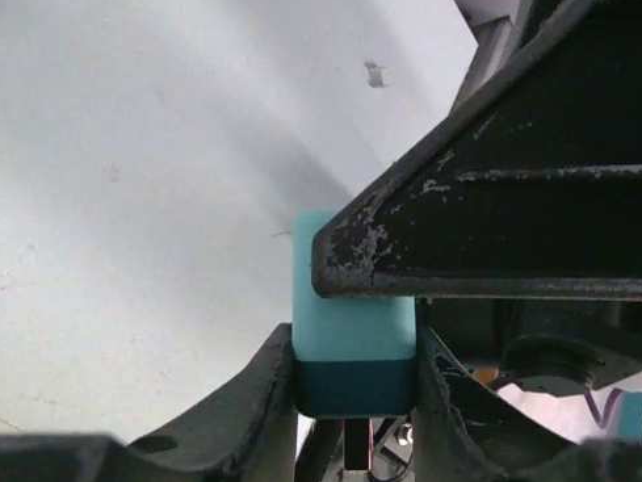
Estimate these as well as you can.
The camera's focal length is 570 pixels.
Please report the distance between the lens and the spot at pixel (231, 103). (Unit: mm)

306 mm.

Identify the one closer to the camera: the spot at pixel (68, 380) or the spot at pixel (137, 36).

The spot at pixel (68, 380).

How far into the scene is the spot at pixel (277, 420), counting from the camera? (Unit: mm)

84 mm.

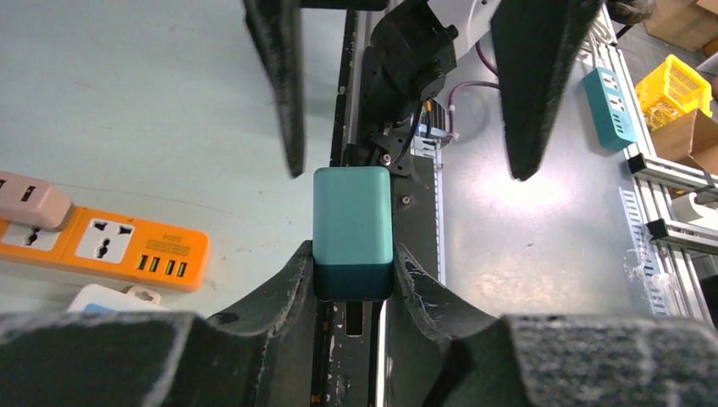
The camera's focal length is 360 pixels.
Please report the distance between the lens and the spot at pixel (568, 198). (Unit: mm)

547 mm.

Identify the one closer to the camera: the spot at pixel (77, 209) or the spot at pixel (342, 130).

The spot at pixel (77, 209).

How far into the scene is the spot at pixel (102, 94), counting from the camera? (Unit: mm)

375 mm.

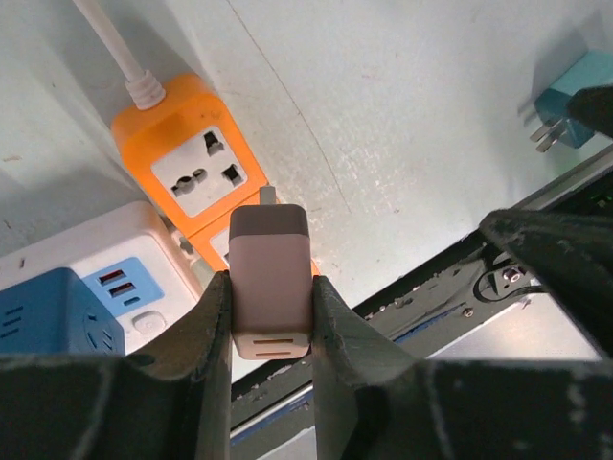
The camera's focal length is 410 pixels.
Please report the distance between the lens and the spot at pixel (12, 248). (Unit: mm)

203 mm.

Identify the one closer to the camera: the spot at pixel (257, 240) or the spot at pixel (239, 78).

The spot at pixel (257, 240).

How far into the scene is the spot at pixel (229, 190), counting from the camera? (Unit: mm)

194 mm.

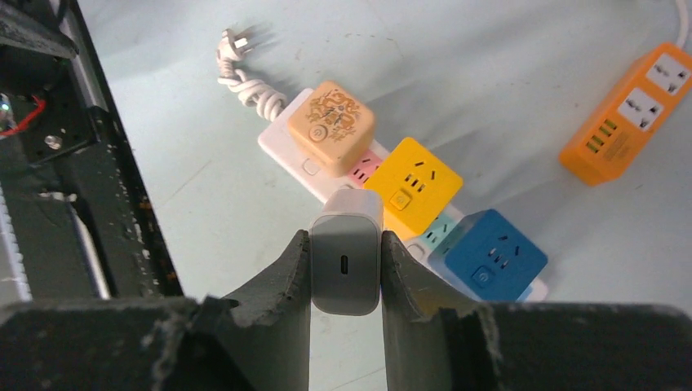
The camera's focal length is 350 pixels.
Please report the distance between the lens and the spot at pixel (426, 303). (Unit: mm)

75 mm.

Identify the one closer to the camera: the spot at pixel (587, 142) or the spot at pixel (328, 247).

The spot at pixel (328, 247).

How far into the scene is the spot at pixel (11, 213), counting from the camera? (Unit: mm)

360 mm.

